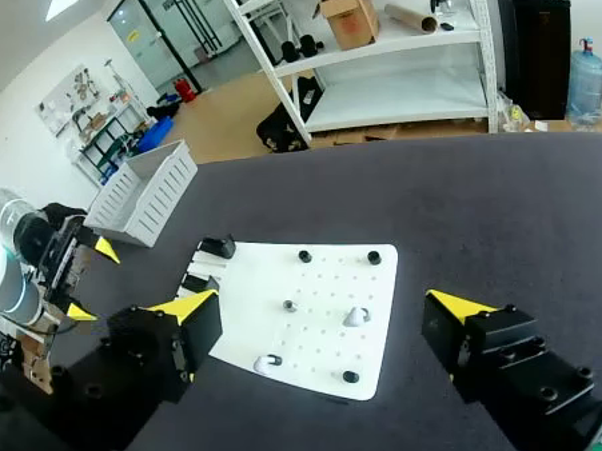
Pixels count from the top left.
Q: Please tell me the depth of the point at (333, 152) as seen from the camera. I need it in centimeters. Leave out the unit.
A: 42.7
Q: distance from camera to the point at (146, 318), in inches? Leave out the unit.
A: 2.8
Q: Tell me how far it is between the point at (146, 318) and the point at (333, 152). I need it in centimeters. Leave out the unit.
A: 39.4
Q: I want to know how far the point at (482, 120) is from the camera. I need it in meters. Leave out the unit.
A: 1.235
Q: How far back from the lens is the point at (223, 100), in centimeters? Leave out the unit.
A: 323.1
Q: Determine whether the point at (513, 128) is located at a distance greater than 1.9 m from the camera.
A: no
